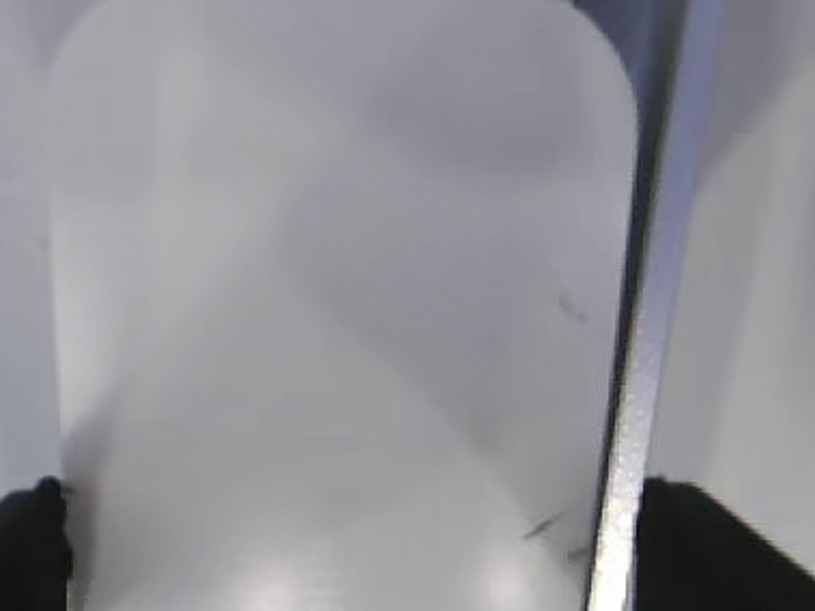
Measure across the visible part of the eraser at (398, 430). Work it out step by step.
Actual size ≈ 5.6 cm
Opposite edges: (63, 430), (601, 430)
Size in the image = 601 − 63 = 538 px
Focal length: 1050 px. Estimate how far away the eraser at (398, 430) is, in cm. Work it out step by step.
Distance from the camera = focal length × actual size ÷ size in the image = 1050 × 5.6 ÷ 538 = 10.9 cm
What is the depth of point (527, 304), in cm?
10.6
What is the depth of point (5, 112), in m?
0.130
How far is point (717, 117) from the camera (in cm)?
13.9
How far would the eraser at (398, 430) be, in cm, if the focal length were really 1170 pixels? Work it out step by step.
Distance from the camera = focal length × actual size ÷ size in the image = 1170 × 5.6 ÷ 538 = 12.2 cm
